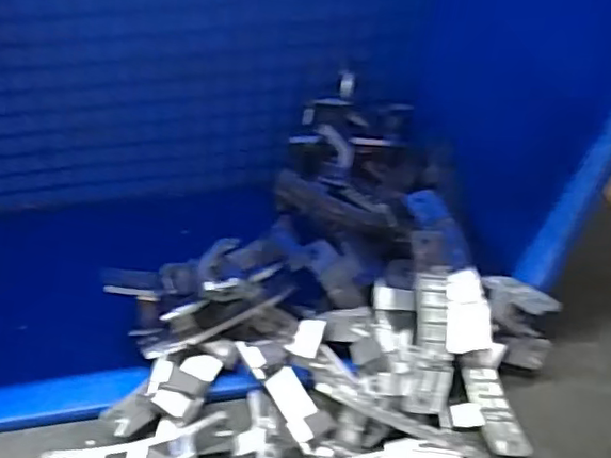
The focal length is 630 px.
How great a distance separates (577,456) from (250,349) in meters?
0.30

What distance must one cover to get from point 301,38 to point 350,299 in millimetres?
279

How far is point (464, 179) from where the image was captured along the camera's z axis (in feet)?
2.17

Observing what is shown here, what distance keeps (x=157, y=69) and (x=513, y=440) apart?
0.48 meters

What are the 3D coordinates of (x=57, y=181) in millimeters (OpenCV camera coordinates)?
(-284, -53, 681)

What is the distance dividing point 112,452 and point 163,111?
0.37m

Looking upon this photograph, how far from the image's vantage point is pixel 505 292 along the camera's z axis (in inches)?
21.98

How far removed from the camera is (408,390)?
53.6 cm

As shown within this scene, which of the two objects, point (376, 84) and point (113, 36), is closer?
point (113, 36)

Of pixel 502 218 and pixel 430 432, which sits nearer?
pixel 430 432

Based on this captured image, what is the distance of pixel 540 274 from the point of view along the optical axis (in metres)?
0.56

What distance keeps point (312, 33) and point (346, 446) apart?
413 millimetres

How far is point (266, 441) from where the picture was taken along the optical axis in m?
0.49

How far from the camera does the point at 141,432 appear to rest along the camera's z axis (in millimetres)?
501

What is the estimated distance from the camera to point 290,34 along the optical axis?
0.66m

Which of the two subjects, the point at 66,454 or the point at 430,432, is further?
the point at 430,432

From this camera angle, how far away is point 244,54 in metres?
0.66

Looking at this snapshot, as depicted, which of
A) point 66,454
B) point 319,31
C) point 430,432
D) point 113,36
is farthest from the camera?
point 319,31

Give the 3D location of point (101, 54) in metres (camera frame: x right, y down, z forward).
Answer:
(-0.206, -0.172, 0.614)

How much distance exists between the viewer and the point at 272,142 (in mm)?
736

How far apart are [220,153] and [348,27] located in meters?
0.19

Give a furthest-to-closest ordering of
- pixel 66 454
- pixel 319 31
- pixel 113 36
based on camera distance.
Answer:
pixel 319 31 → pixel 113 36 → pixel 66 454

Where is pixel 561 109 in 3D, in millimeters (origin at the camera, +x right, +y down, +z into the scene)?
(196, -93, 545)
